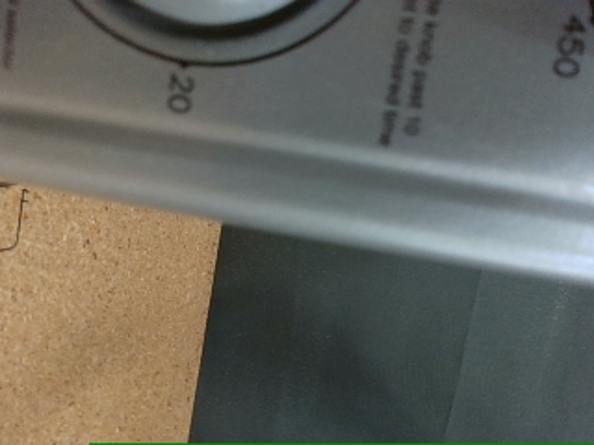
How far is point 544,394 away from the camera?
399 millimetres

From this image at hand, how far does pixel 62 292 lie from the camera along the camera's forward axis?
0.821ft

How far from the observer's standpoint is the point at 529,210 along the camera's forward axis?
2.45 inches

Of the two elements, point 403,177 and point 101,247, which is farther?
point 101,247

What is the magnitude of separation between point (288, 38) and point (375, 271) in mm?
361

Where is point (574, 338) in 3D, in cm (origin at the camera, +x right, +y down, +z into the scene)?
(18.3, 8.1, 39.0)

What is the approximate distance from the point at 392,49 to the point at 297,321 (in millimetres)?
385

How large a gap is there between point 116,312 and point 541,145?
0.276 metres

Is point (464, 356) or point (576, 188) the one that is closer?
point (576, 188)

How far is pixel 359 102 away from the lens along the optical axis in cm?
6.2

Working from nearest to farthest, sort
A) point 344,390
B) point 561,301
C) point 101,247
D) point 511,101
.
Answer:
point 511,101 → point 101,247 → point 561,301 → point 344,390

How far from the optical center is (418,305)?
0.411 m

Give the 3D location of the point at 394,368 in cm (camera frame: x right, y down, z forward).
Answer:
(6.6, 11.0, 42.2)

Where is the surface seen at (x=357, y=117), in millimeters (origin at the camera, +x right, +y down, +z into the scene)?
(6, -11, 62)

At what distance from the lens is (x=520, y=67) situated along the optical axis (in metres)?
0.060

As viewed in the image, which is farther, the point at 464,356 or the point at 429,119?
the point at 464,356

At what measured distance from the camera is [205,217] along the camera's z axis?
68mm

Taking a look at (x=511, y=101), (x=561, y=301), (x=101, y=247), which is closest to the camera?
(x=511, y=101)

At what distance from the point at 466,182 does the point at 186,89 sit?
0.033m

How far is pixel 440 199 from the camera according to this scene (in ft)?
0.205

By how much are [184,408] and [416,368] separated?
0.585ft

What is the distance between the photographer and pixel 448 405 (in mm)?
417
